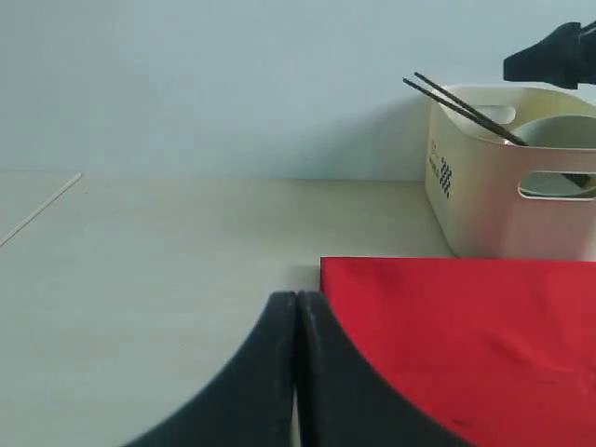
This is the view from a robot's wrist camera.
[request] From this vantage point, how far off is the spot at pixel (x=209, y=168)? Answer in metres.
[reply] 0.693
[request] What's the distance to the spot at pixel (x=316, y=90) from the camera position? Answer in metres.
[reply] 0.626
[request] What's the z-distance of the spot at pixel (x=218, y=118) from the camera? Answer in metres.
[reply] 0.654
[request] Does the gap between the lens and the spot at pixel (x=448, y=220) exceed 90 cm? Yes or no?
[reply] No
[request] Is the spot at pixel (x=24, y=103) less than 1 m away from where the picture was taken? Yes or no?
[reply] Yes
